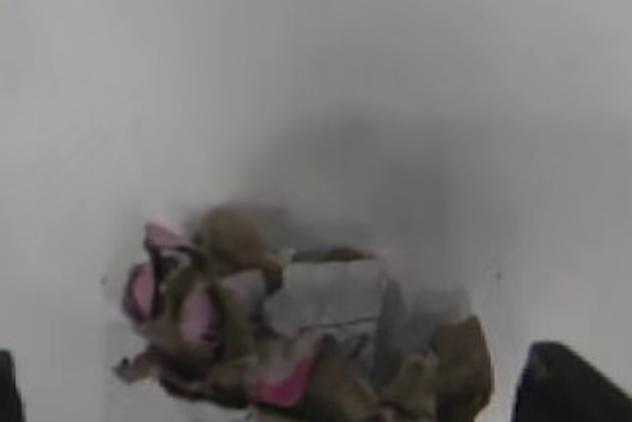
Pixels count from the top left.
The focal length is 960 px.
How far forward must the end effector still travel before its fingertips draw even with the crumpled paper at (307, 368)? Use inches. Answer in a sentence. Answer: The forward offset of the crumpled paper at (307, 368) from the gripper's fingertips along the gripper's pointing direction is 0.2 inches.
